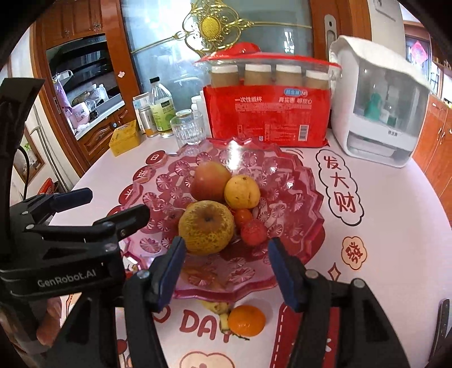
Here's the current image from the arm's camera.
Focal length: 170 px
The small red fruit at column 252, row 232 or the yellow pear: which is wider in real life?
The yellow pear.
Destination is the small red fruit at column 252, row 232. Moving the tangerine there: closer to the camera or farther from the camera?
Farther.
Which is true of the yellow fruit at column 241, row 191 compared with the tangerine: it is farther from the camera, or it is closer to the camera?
Farther.
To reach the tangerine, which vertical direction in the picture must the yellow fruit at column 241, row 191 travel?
Down.
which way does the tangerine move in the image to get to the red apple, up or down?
Up.
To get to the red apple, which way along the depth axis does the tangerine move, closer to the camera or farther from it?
Farther.
